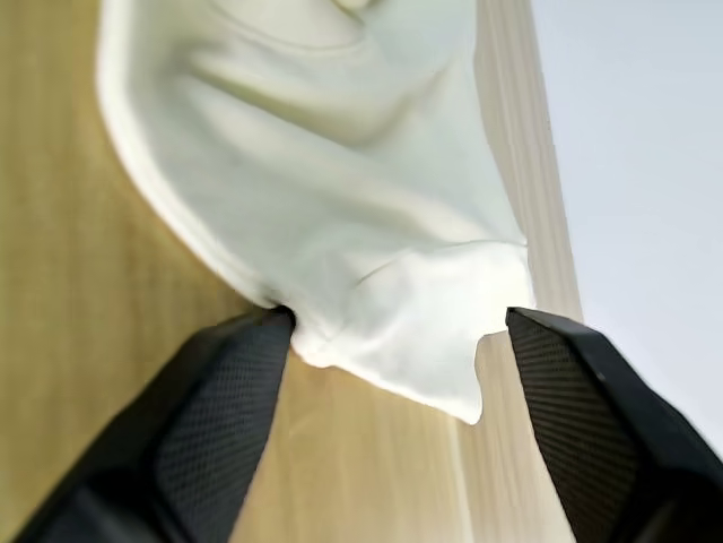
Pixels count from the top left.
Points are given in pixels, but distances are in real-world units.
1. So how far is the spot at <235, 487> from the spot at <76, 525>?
Around 2.8 cm.
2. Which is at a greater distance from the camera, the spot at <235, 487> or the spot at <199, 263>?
The spot at <199, 263>.
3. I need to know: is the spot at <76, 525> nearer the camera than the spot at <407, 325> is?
Yes.
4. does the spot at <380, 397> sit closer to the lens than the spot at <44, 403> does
No.
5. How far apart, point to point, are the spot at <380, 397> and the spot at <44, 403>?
Around 10.8 cm.
